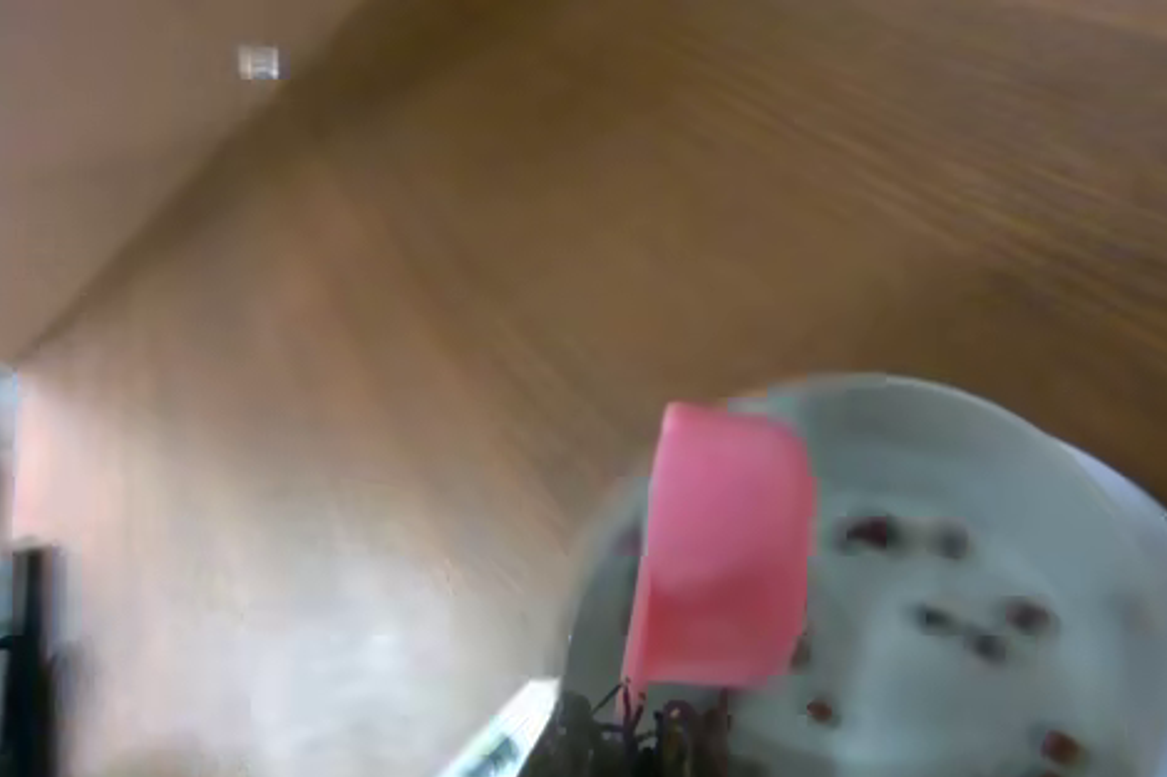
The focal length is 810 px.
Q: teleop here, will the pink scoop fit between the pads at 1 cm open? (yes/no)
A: No.
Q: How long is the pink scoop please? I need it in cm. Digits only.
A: 3.6
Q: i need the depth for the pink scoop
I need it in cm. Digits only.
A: 10.4
